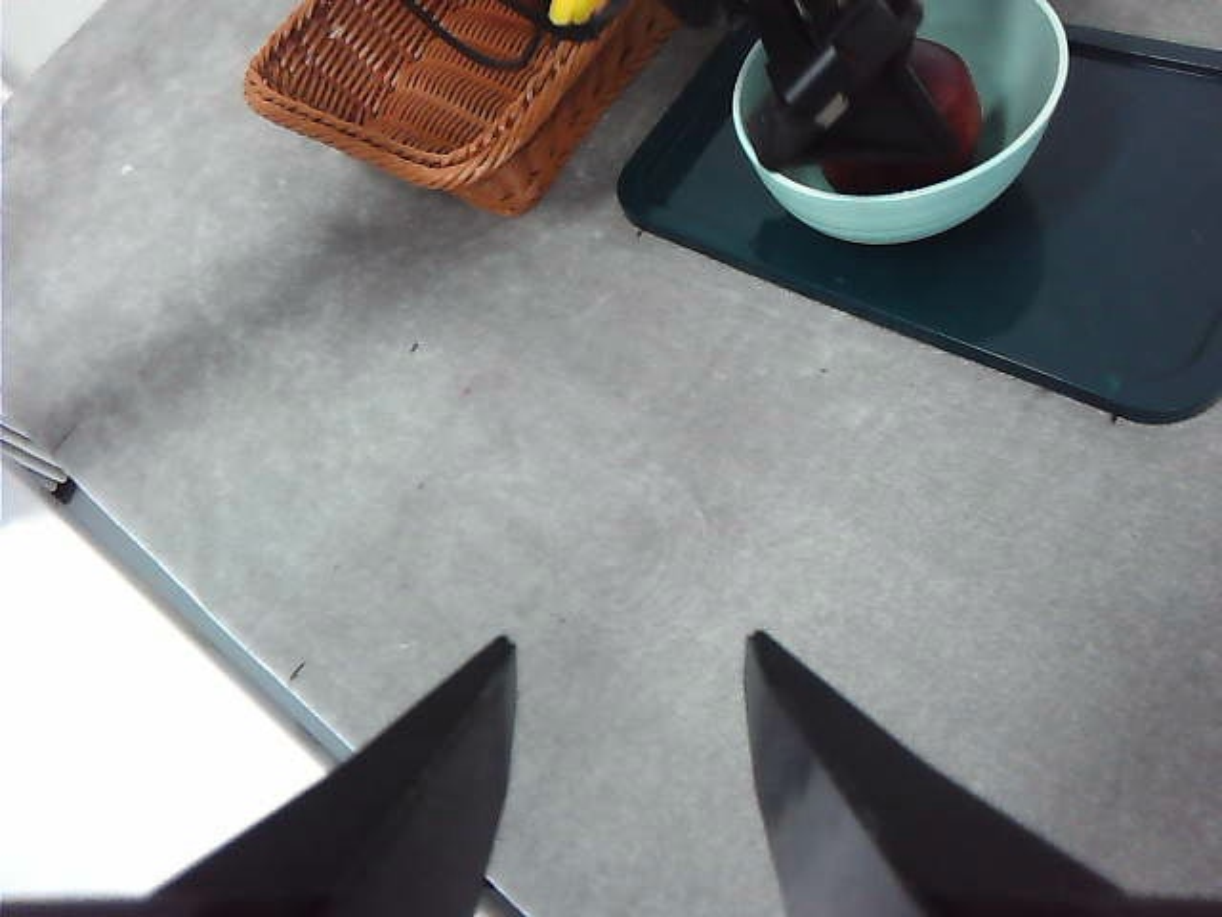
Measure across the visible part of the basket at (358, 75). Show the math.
Real span ≈ 17.9 cm
Opposite edges: (252, 107), (606, 107)
Apparent span = 606 - 252 = 354 px
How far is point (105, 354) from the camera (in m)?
0.489
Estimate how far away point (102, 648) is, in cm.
39.6
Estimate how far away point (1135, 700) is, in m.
0.262
